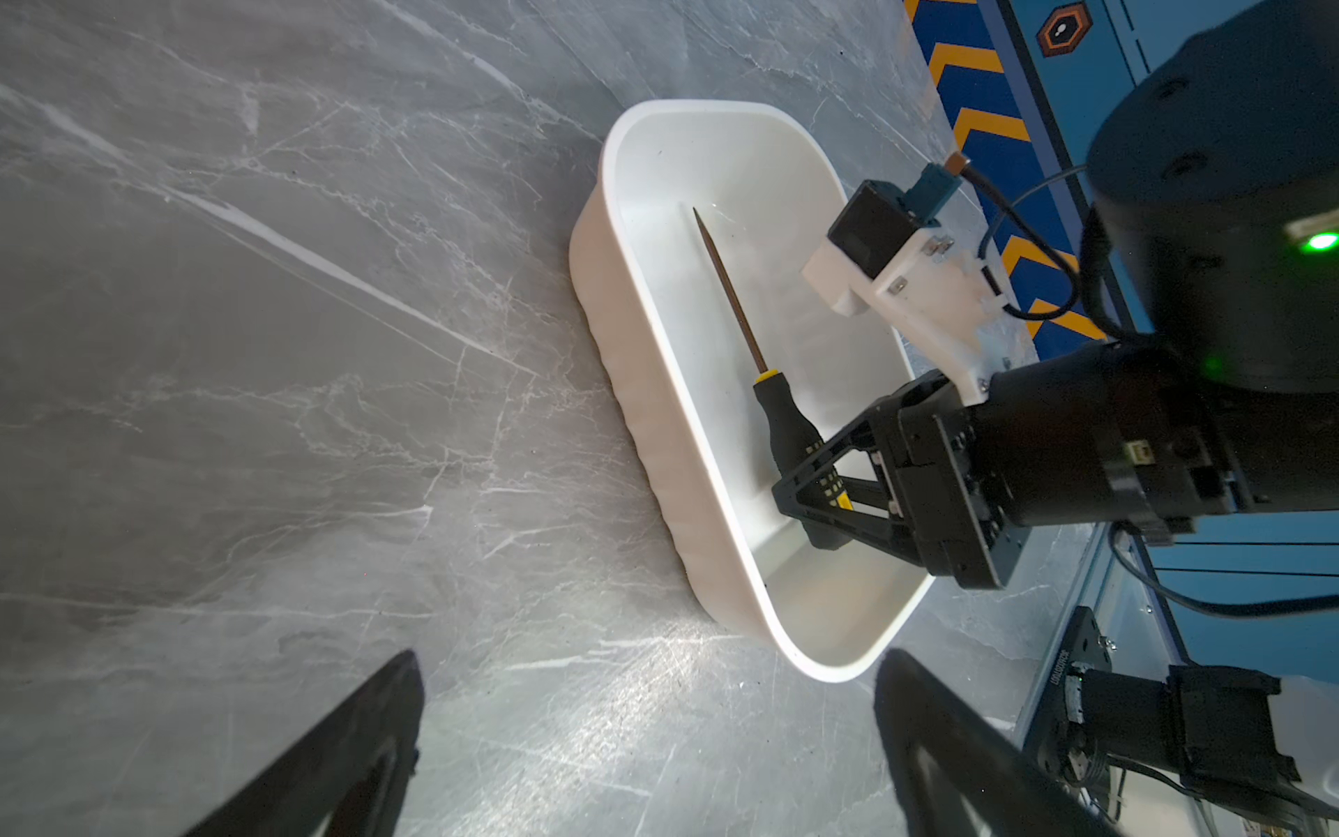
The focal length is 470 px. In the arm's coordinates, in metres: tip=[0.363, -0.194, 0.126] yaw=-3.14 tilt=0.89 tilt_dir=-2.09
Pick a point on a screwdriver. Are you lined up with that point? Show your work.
Screwdriver: pixel (797, 440)
Spot straight below the gripper: (502, 619)
Gap right in the picture: about 0.145 m
Gap up in the picture: about 0.079 m
Picture right, in the arm's axes = (cos(yaw), sin(yaw)) = (cos(-3.14), sin(-3.14)) = (-1.000, -0.002)
Picture up, in the arm's axes = (-sin(yaw), cos(yaw)) = (0.002, -1.000)
Move = gap right * picture right + gap up * picture up = 0.145 * (-1.000, -0.002) + 0.079 * (0.002, -1.000) = (-0.145, -0.079) m
New position = tip + move = (0.363, -0.194) + (-0.145, -0.079) = (0.218, -0.273) m
Distance to move = sqrt((-0.145)^2 + (-0.079)^2) = 0.165 m
Lined up (within 0.02 m)? 0.165 >= 0.02, so no
